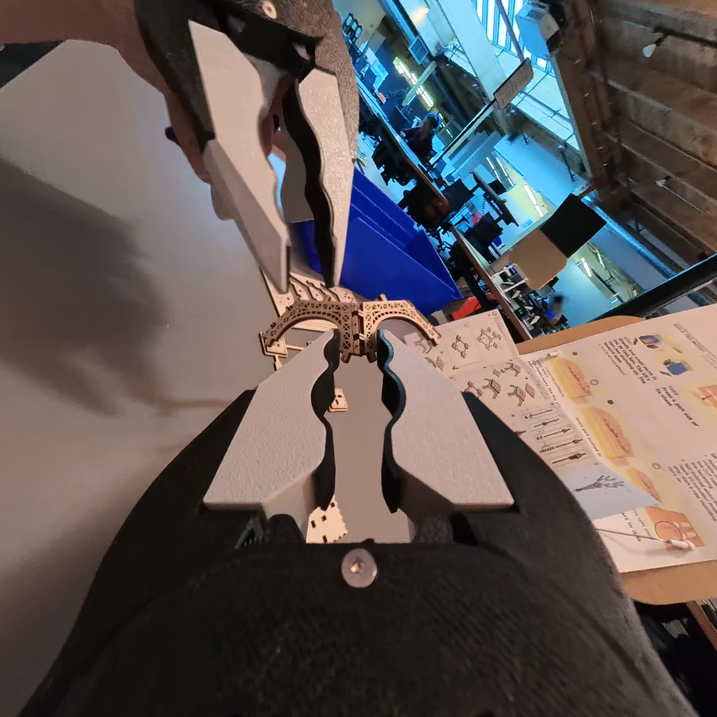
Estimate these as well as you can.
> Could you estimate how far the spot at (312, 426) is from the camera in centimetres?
8.1 centimetres.
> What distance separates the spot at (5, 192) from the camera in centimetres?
19.8 centimetres.
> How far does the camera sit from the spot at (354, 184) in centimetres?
54.2 centimetres.
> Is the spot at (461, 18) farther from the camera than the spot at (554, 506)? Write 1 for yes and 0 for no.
1
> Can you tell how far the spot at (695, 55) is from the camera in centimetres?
331.6 centimetres.
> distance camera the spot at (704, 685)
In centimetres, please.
117.6 centimetres.
